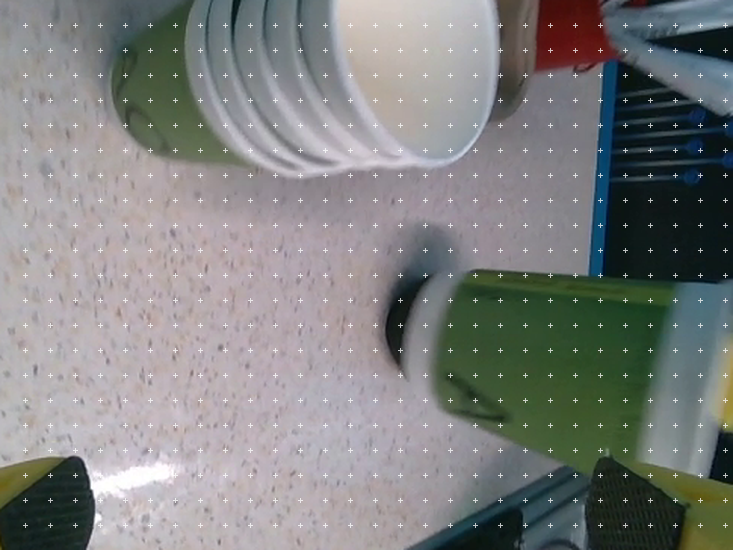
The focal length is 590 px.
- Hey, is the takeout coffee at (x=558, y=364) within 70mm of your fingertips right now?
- no
